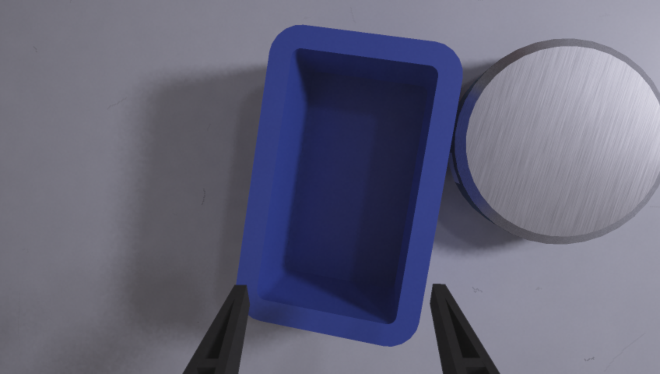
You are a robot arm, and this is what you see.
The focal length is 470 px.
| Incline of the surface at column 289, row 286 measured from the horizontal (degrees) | 90 |
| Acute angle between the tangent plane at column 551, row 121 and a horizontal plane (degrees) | 0 |
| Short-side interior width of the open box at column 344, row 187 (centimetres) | 6 |
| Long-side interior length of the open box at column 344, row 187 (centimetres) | 10 |
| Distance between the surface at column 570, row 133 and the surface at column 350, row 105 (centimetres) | 10 |
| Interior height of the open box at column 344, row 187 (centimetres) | 5 |
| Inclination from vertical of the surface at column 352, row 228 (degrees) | 90 |
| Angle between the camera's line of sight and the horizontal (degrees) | 82 |
